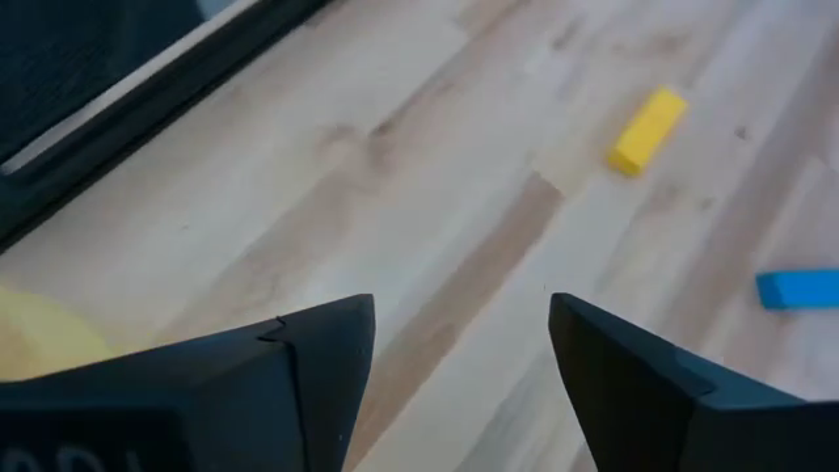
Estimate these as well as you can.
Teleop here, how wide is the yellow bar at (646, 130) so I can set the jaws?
About 2.6 cm, judging by the image.
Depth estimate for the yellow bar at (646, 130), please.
30.4 cm, roughly.
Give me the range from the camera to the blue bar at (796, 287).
28.5 cm.
